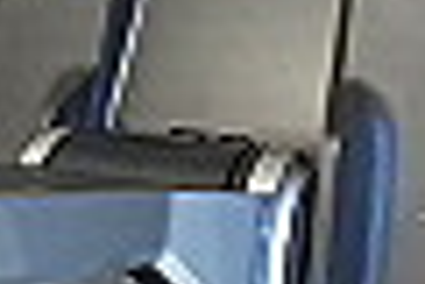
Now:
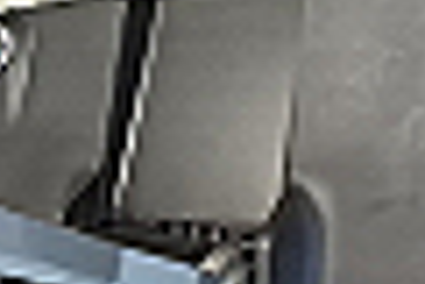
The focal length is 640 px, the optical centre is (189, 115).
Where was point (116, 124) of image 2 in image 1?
[117, 20]
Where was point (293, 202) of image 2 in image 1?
[358, 103]
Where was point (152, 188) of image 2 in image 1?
[163, 89]
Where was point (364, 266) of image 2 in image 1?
out of view
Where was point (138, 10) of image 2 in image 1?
out of view
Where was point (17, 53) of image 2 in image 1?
out of view
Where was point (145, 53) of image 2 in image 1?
out of view
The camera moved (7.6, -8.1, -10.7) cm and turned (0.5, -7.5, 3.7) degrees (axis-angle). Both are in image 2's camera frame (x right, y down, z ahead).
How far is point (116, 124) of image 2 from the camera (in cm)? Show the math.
Same point in image 1: (117, 20)
Lens distortion: small
Corrected for the turn = (117, 20) rotated by (-0.5, 7.5, -3.7) degrees = (195, 28)
Shift in y = 28 − 124 = -96 px
Pixels from centre = 28 − 115 = -87 px
Depth = (focal length × move down − pixels from centre × move ahead) / shift = (640 × (-8.1) − (-87) × (-10.7)) / (-96) = (-5184 − 930.9) / (-96) = -6114.9 / (-96) = 63.7 cm
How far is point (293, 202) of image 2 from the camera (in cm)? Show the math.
Same point in image 1: (358, 103)
Lens distortion: small
Corrected for the turn = (358, 103) rotated by (-0.5, 7.5, -3.7) degrees = (450, 94)
Shift in x = 450 − 293 = 157 px
Pixels from centre = 450 − 189 = 261 px
Depth = (focal length × move right − pixels from centre × move ahead) / shift = (640 × 7.6 − 261 × (-10.7)) / 157 = (4864 − (-2792.7)) / 157 = 7656.7 / 157 = 48.8 cm
